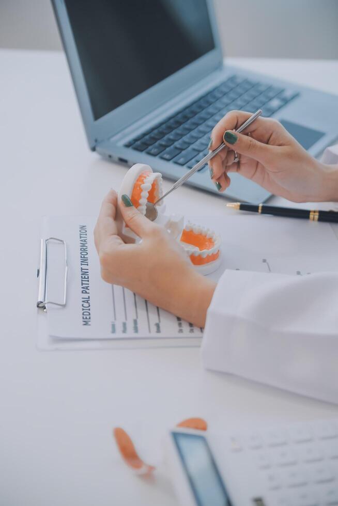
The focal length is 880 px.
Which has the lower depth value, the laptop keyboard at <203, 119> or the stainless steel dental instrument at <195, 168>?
The stainless steel dental instrument

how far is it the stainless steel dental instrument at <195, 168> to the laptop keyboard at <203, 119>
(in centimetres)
About 21.2cm

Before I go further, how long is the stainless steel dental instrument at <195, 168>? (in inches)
About 6.7in

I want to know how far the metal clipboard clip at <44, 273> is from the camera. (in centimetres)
About 89.4cm

